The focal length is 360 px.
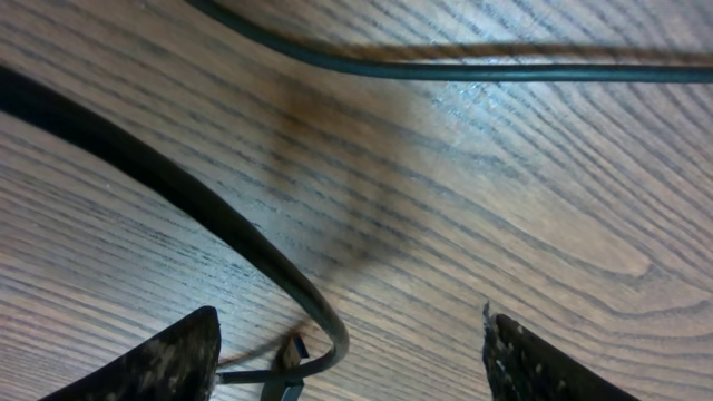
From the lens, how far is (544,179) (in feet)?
0.40

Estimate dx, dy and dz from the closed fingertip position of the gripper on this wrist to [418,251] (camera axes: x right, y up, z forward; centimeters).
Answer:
(2.3, 1.6, 3.6)

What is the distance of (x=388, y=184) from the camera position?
119 millimetres

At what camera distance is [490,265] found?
13.6cm

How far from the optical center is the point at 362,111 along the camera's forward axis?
10.8cm

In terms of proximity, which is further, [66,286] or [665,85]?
[66,286]

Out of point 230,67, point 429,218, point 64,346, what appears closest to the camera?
point 230,67

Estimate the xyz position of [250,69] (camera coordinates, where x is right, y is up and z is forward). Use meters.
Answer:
(-0.030, 0.037, 0.101)

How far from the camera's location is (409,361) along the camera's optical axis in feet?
0.52

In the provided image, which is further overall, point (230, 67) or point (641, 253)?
point (641, 253)

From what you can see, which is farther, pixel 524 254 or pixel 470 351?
pixel 470 351

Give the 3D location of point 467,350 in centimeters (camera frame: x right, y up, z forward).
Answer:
(4.7, -6.5, 15.6)

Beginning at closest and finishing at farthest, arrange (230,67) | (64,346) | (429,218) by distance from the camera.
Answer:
(230,67) → (429,218) → (64,346)

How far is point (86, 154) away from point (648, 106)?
0.570ft

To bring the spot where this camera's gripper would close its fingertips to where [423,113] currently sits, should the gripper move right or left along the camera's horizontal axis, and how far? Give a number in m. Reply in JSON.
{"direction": "right", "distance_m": 0.021}

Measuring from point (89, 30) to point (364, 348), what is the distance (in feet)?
0.47

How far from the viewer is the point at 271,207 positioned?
12.1 cm

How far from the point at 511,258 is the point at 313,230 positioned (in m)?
0.07

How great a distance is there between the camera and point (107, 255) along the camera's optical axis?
0.13 metres

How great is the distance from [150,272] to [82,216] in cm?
2.9

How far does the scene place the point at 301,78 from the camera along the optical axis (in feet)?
0.34

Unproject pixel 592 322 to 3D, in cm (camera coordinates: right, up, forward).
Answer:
(9.9, -5.1, 15.2)

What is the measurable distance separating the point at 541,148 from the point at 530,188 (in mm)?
14

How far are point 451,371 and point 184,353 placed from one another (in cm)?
12.4

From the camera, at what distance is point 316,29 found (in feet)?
0.32

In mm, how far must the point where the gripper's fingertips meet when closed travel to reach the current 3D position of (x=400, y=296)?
49

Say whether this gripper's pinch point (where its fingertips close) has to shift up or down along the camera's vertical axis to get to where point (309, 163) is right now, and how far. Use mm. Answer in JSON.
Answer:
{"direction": "up", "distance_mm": 46}
